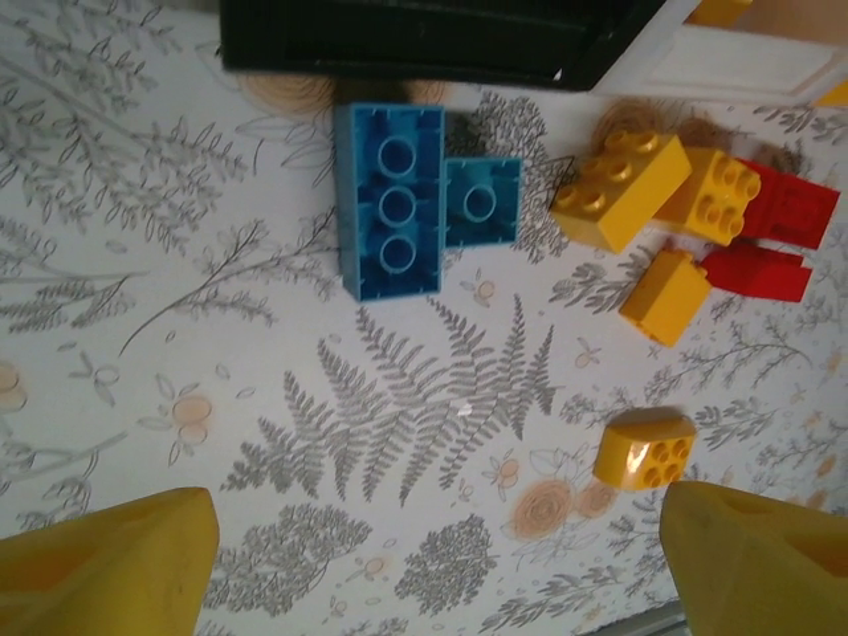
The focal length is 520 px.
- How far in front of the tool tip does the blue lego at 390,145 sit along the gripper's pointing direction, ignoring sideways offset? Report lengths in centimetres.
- About 10.6 cm
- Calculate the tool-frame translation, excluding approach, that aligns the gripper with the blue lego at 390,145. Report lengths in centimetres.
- Left by 1.5 cm; up by 4.9 cm
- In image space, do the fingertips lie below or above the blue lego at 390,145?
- Below
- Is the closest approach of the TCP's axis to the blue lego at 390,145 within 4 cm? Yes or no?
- No
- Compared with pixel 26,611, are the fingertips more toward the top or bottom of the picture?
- Top
